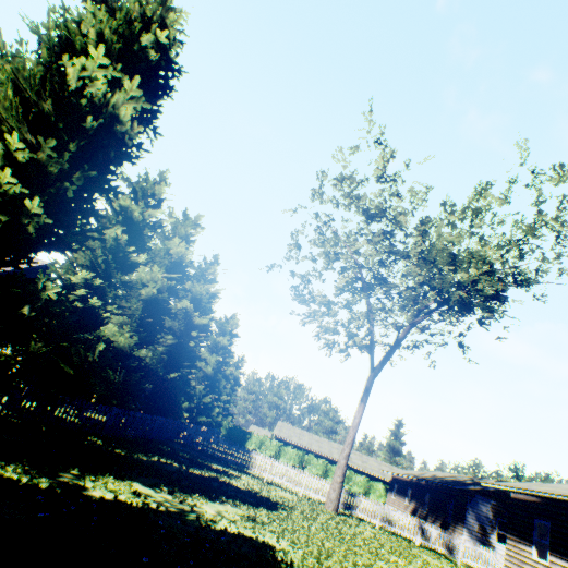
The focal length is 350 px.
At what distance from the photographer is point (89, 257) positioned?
12954mm

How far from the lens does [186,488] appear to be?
10.6m

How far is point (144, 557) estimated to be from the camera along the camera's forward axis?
15.9 ft

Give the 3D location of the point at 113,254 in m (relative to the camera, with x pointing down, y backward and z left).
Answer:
(-1.11, -13.66, 6.70)

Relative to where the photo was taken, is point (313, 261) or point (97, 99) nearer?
point (97, 99)

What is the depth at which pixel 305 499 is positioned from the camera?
2008cm

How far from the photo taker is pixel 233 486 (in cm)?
1459

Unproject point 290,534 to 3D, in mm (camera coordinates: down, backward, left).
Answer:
(7627, -10307, -194)

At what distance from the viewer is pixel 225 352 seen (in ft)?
126

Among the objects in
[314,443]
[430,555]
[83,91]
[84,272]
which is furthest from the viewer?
[314,443]

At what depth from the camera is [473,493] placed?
2510 centimetres

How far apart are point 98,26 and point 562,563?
24.4 meters

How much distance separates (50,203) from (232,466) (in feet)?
69.7

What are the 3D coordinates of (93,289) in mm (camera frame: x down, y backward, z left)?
(250, -13192, 7292)

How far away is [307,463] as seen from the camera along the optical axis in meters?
45.2

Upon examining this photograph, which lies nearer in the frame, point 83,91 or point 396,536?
point 83,91

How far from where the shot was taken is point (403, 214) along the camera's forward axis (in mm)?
20518

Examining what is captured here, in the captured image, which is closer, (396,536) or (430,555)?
(430,555)

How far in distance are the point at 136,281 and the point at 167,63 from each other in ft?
34.4

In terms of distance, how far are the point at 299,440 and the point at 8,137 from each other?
162ft

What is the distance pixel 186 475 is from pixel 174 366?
9.92 metres

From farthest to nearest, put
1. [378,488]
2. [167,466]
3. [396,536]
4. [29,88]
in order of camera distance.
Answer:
[378,488], [396,536], [167,466], [29,88]

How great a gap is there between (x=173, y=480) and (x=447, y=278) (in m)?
17.2
